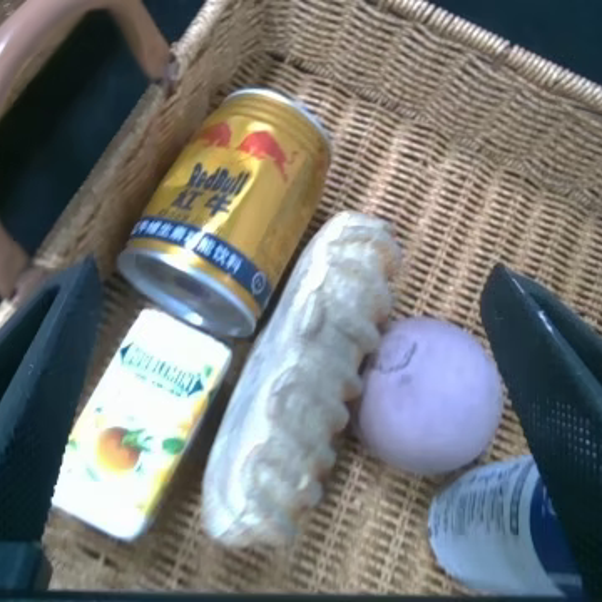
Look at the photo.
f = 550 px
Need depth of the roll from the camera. 19.5 cm.
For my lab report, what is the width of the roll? 4.3 cm
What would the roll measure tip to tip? Probably 13.2 cm.
